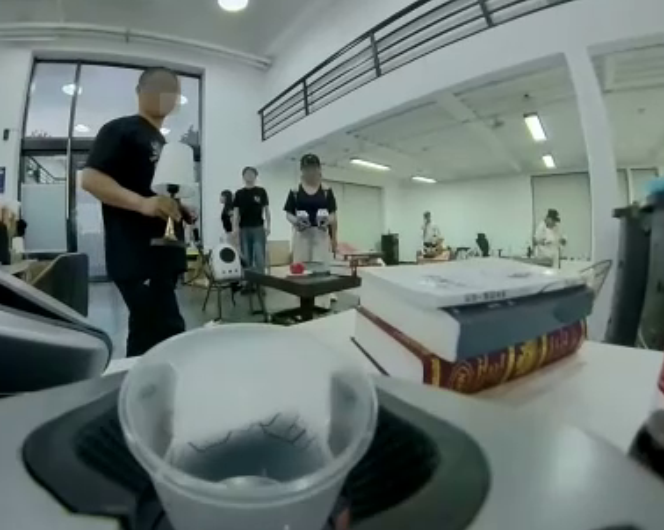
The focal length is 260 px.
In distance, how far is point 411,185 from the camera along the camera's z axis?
23.676ft

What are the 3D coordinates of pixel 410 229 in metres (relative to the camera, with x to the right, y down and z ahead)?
(2.131, -0.946, 7.336)

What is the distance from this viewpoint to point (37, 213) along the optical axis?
2619 mm

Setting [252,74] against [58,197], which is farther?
[252,74]

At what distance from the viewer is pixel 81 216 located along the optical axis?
3.21 meters

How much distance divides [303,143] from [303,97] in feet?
2.90

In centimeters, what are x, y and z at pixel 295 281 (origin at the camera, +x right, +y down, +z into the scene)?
(-18.2, 8.7, 136.3)

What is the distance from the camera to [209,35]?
12.315 feet

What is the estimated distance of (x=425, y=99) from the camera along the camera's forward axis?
2.76 metres

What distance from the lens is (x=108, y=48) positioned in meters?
2.71

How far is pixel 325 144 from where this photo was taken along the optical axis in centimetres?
436.7

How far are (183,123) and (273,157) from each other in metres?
2.04

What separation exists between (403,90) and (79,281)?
11.712ft

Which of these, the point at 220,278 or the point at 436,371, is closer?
the point at 436,371

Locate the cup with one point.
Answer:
(248, 458)

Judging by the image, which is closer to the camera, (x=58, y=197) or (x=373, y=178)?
(x=58, y=197)

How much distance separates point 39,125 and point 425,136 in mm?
6738

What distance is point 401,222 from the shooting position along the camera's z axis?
755.2 centimetres
